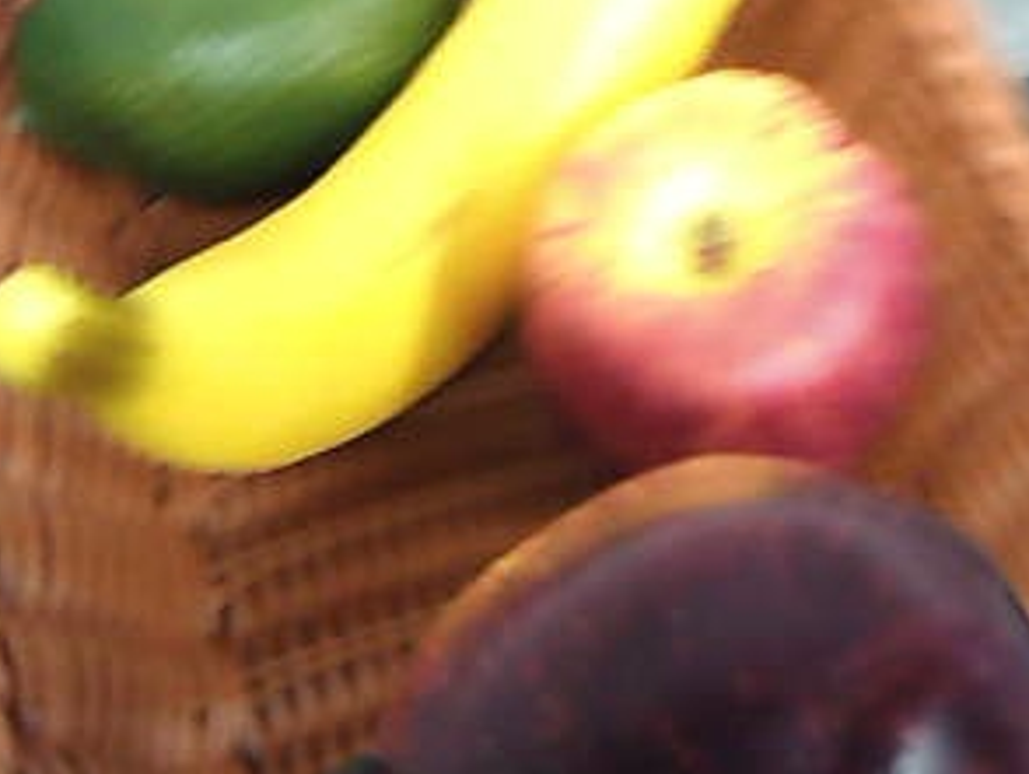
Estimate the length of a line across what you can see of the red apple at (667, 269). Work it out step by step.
Actual size: about 6.5 cm
Opposite edges: (526, 269), (925, 269)
Apparent size = 925 - 526 = 399 px
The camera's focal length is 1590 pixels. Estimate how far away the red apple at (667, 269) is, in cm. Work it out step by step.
Distance from the camera = focal length * actual size / apparent size = 1590 * 6.5 / 399 = 25.9 cm
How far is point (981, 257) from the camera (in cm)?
28.1
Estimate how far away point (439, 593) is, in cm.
29.1
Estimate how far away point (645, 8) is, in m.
0.283
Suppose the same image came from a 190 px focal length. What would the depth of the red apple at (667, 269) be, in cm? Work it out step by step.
Distance from the camera = focal length * actual size / apparent size = 190 * 6.5 / 399 = 3.1 cm
